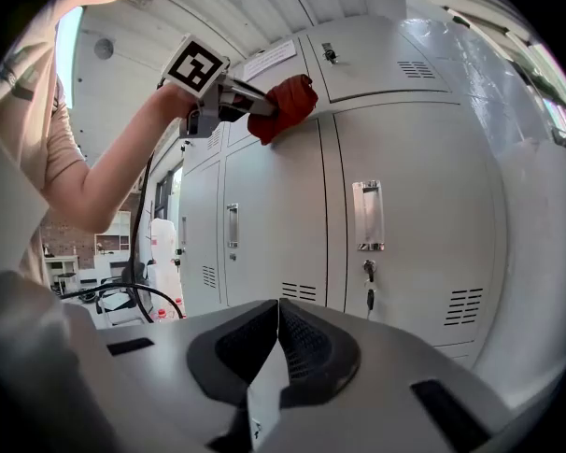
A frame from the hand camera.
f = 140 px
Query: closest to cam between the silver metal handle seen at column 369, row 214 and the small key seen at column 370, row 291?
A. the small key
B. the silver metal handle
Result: A
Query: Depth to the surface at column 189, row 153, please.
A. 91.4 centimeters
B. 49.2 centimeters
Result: B
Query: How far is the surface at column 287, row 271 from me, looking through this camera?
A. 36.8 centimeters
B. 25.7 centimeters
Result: B
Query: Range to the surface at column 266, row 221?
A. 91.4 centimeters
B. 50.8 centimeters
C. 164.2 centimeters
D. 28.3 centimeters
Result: D
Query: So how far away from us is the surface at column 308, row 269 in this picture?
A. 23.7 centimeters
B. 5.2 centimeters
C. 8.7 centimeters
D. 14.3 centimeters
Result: A
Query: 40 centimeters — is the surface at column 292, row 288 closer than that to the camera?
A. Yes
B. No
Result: A
